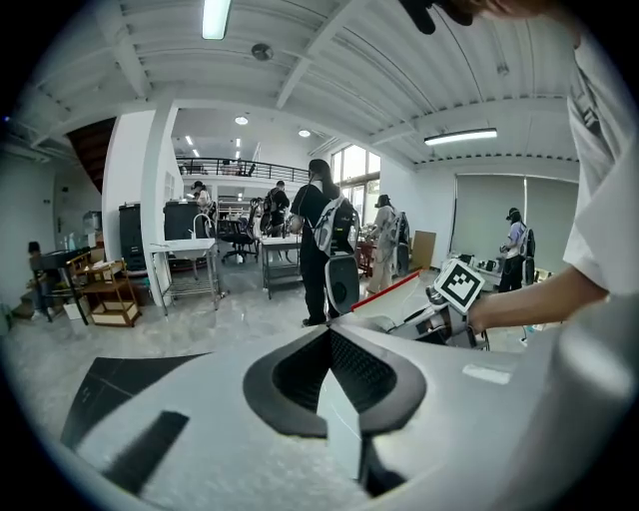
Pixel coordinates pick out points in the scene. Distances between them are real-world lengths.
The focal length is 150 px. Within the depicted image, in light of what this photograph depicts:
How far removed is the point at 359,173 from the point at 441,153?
10.077ft

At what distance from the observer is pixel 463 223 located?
10.088 feet

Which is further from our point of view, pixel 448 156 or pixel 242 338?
pixel 448 156

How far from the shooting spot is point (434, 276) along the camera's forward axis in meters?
3.203

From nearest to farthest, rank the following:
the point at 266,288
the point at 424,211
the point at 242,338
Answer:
the point at 242,338
the point at 266,288
the point at 424,211

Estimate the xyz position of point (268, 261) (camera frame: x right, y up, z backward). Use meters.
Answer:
(-0.708, -0.105, -1.845)

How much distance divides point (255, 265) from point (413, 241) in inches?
165.12

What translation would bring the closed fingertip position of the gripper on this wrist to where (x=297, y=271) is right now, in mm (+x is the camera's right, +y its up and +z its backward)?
(-463, -255, -2402)

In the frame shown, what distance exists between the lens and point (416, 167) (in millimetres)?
3591

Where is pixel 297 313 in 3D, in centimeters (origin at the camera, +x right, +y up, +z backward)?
(-31.9, -71.4, -170.3)

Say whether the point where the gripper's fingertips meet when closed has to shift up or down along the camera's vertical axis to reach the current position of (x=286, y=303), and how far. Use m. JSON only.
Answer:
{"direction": "down", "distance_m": 0.604}

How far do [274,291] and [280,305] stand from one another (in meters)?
0.383

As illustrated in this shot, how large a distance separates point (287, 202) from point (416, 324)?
11.143ft

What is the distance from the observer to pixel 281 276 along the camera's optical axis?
224.6 cm

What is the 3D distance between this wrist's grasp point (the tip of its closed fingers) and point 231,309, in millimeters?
1959

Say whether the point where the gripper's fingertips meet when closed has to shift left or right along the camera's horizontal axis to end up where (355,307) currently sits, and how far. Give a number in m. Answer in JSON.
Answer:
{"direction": "right", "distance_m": 0.051}

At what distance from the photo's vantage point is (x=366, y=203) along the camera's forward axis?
5.331 metres

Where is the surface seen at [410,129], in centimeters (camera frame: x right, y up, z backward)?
(144.5, 208.0, -188.3)

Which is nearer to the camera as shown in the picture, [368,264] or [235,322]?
[235,322]

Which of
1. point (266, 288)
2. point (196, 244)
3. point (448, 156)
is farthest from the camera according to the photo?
point (448, 156)

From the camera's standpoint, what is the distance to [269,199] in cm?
315.3

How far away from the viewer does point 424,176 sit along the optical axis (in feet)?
11.592

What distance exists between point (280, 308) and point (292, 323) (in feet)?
1.051

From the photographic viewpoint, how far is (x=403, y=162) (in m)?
3.311

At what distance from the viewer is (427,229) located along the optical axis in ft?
12.298

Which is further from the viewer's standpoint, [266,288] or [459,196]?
[459,196]

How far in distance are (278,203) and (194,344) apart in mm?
2903
